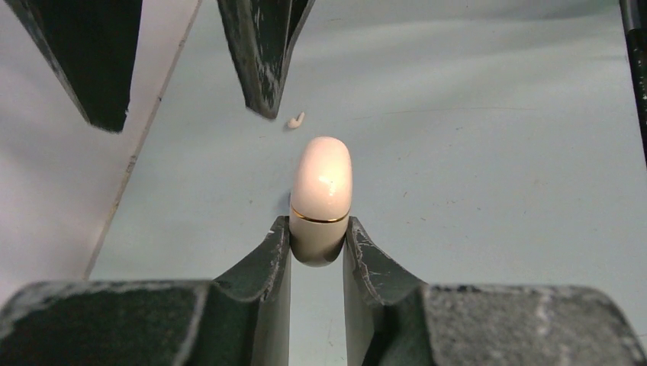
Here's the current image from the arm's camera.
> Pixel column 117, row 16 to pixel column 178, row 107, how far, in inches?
19.4 inches
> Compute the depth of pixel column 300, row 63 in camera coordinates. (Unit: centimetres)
54.0 centimetres
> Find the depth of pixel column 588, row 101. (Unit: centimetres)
38.1 centimetres
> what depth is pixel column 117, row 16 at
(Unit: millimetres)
134 millimetres
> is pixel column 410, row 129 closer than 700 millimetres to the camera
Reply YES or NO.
YES
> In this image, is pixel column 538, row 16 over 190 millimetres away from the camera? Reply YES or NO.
YES
